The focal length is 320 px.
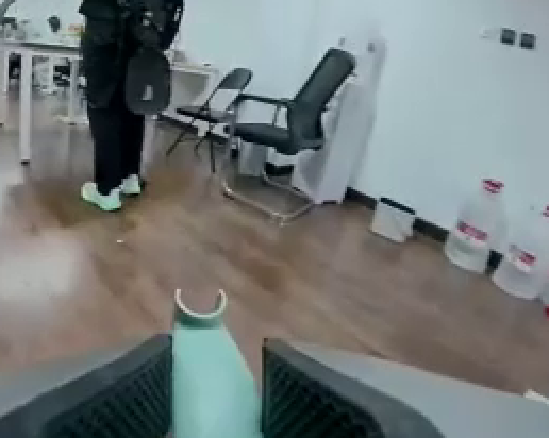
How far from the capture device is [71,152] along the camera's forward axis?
198.1cm

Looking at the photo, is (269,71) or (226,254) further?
(269,71)

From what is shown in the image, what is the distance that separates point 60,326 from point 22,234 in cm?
53.8

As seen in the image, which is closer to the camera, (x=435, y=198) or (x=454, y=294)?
(x=454, y=294)

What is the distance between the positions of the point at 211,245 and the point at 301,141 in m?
0.758

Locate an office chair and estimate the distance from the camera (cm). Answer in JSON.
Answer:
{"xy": [294, 128], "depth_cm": 164.9}

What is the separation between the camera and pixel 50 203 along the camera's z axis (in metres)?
1.318

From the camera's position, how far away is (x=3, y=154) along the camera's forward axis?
5.393ft

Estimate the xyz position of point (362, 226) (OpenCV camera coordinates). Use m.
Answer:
(0.559, 0.050, 2.047)

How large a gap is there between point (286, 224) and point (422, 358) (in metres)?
0.977

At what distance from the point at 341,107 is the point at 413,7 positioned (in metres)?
0.852

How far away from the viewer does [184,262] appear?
1223 millimetres

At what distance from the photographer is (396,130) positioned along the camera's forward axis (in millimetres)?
2139

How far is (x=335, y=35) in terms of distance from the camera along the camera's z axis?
2189 millimetres

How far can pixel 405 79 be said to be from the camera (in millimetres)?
2005

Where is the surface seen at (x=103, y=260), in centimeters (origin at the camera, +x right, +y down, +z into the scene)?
(-62.5, 16.5, 108.3)

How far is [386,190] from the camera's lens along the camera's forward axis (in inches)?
90.45

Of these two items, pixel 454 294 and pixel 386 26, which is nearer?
pixel 454 294
